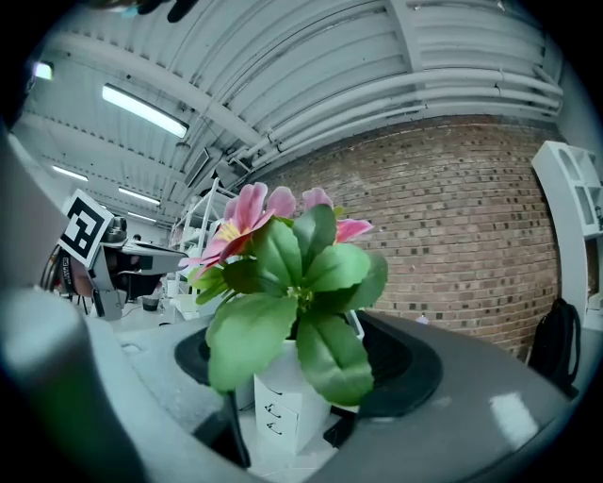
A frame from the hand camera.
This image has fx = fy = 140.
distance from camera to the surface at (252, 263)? 95 mm
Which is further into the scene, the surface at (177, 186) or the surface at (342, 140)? The surface at (177, 186)
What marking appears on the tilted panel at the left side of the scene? It bears a black-and-white square marker pattern.
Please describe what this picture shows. The picture shows a wide-angle view of a potted plant with pink flowers and green leaves in front of the camera, inside a large room with a brick wall and a white ceiling.
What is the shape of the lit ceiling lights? Long and rectangular.
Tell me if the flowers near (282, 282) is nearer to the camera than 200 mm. Yes
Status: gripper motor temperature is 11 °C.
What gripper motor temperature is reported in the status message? 11 °C.
